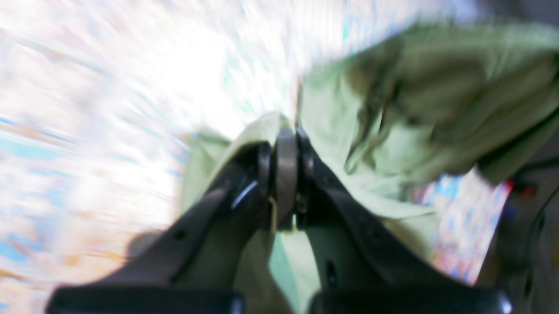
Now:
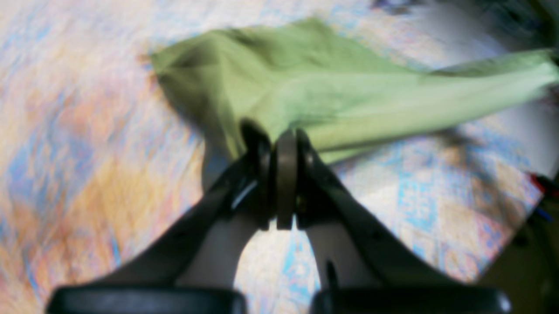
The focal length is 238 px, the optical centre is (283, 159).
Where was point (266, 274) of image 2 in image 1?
out of view
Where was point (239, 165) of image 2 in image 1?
on the gripper
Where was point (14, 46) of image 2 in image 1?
out of view
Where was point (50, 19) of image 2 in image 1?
out of view
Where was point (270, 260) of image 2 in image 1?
out of view
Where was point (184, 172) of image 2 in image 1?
out of view
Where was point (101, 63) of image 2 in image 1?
out of view
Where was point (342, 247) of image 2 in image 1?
on the gripper
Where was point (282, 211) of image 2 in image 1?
on the gripper
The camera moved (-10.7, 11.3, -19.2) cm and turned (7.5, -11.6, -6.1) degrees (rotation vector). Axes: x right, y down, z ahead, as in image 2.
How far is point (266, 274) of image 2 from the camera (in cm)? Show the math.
In image 1: out of view, so can't triangulate
Estimated depth ≈ 30.1 cm
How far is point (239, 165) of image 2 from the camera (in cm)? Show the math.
In image 1: it moves with the camera, so can't triangulate
Estimated depth ≈ 9.8 cm
